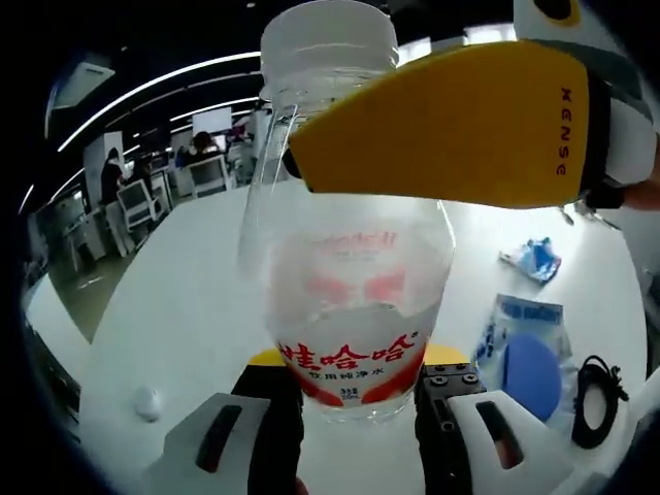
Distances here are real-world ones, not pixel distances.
measured distance the point at (532,235) to the point at (187,243) ... 32.1 in
the point at (532,235) camera range ... 16.0 in
the point at (299,380) depth value ... 3.0 in
the point at (505,253) range from camera ... 12.7 in
distance camera to the point at (399,362) ... 2.7 in
estimated depth of the point at (200,266) ... 12.2 in
